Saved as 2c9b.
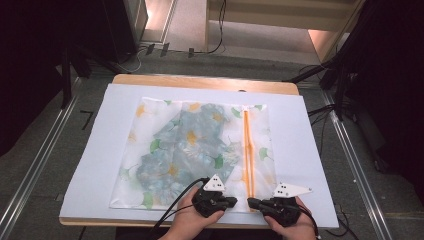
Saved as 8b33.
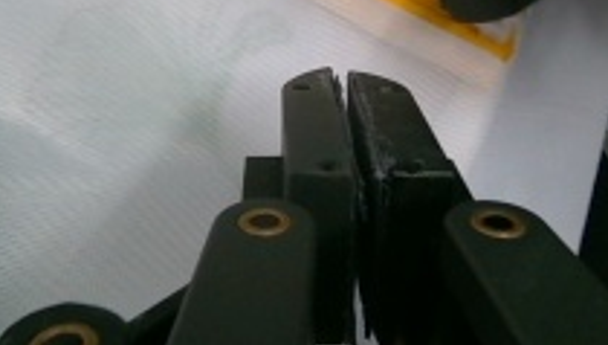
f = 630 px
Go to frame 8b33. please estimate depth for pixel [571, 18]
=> Approximately 160 mm.
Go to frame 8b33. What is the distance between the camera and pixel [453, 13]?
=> Approximately 118 mm.
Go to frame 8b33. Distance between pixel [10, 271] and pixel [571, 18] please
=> Approximately 141 mm.
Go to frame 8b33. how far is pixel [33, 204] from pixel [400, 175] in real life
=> Approximately 55 mm.
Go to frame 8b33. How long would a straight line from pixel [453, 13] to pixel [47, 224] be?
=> Approximately 80 mm.
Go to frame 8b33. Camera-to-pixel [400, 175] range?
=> Approximately 70 mm.
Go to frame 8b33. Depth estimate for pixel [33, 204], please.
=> Approximately 91 mm.
